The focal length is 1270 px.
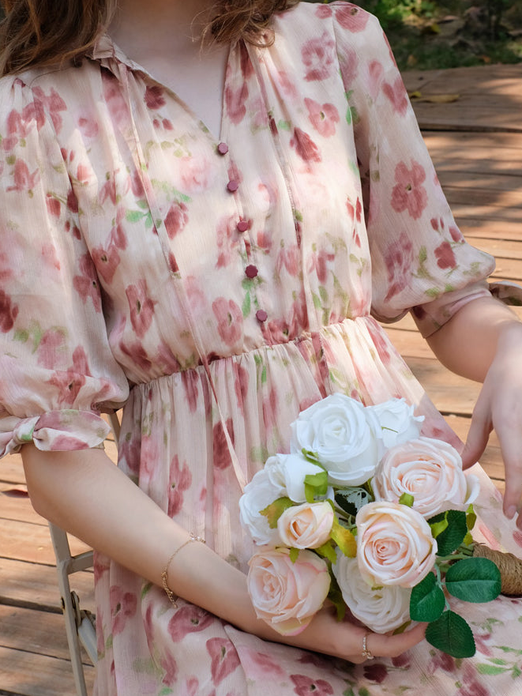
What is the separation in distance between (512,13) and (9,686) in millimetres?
4683

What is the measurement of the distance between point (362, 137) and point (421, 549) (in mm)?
740

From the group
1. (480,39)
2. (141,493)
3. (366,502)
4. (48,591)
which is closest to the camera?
(366,502)

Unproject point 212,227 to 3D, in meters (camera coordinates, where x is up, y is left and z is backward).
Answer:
(0.16, 0.06, -1.64)

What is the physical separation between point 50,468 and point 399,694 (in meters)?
0.51

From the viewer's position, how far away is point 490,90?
16.7 feet

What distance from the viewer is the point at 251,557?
1.42 m

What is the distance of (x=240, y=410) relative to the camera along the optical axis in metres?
1.64

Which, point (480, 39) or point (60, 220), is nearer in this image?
point (60, 220)

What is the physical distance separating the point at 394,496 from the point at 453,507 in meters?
0.09

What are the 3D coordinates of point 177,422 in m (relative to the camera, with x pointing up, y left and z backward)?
(-0.10, 0.11, -1.65)

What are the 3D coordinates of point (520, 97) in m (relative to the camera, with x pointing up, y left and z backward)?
(0.99, -1.02, -4.95)

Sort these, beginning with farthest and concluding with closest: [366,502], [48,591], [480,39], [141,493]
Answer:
[480,39], [48,591], [141,493], [366,502]

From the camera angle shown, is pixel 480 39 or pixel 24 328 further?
pixel 480 39

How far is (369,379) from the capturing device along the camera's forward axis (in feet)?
5.53

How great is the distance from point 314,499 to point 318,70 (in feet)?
2.28

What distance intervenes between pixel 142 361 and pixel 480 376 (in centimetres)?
45

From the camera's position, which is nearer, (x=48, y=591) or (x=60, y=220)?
(x=60, y=220)

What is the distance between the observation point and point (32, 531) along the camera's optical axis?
289 cm

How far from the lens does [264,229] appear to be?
1.66 m

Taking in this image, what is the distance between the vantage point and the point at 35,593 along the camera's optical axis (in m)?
2.68

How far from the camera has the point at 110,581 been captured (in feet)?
5.49

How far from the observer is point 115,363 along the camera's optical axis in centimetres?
166
